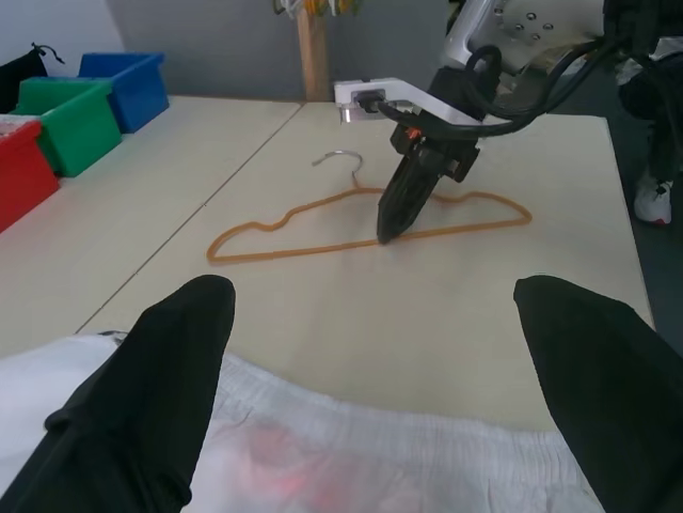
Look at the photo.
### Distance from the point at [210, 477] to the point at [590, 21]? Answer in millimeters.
321

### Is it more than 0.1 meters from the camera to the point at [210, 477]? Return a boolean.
True

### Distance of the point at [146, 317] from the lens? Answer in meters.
0.075

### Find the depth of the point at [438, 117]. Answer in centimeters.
28.8

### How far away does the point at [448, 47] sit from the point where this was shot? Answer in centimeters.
29.1

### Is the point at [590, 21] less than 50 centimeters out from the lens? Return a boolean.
True

